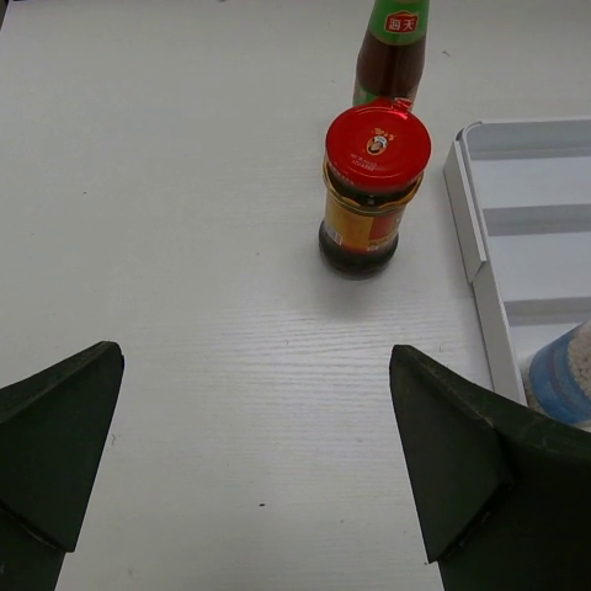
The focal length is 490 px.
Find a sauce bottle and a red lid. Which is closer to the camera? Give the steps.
Sauce bottle: at (390, 62), depth ~ 35.6 cm
Red lid: at (379, 147), depth ~ 29.7 cm
Compare the depths: 29.7 < 35.6
Answer: red lid
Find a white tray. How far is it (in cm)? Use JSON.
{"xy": [563, 203], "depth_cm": 41.8}
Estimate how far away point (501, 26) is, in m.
0.52
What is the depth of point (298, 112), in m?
0.49
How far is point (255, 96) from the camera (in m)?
0.50
